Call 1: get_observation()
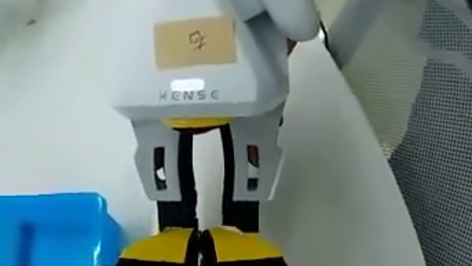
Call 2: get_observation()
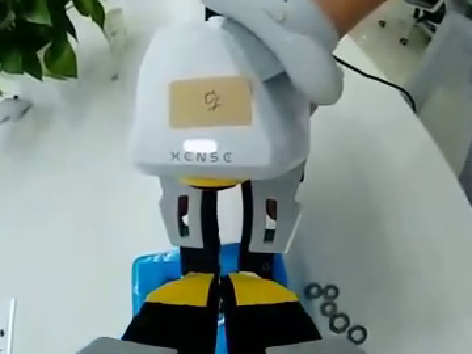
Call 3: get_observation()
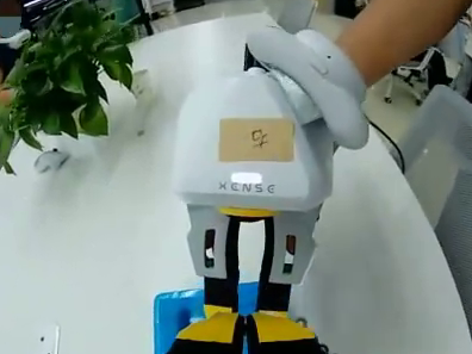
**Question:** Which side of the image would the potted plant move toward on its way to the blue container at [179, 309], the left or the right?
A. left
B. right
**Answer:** B

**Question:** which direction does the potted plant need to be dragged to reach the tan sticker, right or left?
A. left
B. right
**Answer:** B

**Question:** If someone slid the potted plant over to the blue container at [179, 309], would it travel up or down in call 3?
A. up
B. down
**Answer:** B

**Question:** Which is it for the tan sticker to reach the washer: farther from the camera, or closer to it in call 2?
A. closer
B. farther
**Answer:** B

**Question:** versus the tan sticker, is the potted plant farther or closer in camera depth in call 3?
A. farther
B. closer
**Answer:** A

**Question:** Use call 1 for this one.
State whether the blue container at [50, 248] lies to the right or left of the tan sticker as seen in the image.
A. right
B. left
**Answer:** B

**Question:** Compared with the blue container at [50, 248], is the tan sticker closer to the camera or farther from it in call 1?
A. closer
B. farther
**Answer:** A

